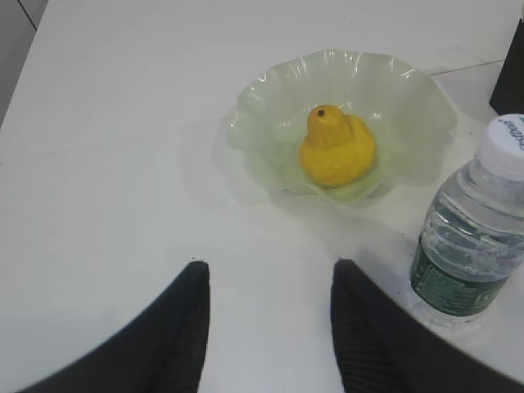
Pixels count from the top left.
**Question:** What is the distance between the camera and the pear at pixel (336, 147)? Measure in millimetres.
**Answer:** 370 millimetres

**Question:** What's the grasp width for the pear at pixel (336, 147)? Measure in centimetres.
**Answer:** 7.0 centimetres

